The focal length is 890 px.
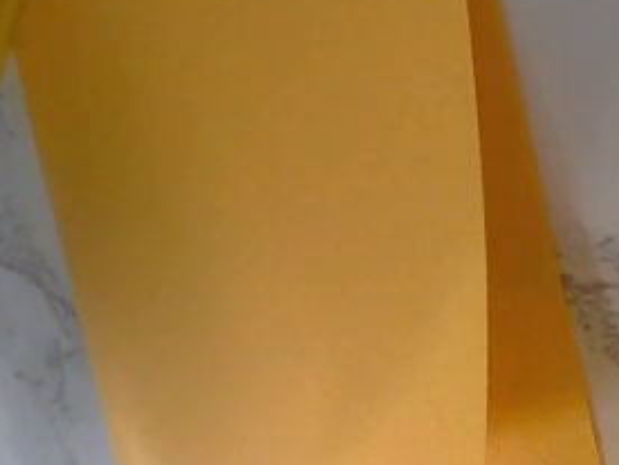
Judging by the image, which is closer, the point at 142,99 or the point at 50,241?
the point at 142,99

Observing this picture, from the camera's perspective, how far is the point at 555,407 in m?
0.090

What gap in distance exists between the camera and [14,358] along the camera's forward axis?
195 mm

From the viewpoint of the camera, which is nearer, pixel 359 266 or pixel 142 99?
pixel 359 266

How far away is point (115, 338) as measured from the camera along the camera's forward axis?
15.7 centimetres

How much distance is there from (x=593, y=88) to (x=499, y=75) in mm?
10

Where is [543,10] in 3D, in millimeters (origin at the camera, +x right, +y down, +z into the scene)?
(22, -20, 80)

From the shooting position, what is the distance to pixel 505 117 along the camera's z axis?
0.279ft

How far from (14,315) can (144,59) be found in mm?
84

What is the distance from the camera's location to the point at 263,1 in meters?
0.106

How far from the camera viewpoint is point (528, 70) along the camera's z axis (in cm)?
8.2

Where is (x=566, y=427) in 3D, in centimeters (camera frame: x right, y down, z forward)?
(2.7, 2.1, 9.0)

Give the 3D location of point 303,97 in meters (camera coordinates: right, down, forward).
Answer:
(0.000, -0.016, 0.105)

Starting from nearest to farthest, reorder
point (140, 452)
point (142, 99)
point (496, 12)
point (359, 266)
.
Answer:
point (496, 12) < point (359, 266) < point (142, 99) < point (140, 452)

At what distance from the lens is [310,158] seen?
107 millimetres

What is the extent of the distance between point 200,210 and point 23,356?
0.273 feet

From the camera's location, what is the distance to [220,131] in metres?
0.118

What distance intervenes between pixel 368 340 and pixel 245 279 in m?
0.023

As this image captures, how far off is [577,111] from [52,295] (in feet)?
0.394

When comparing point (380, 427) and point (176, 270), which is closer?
point (380, 427)

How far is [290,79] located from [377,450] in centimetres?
4.8

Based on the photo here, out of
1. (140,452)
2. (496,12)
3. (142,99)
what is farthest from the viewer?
(140,452)

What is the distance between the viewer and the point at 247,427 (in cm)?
13.4
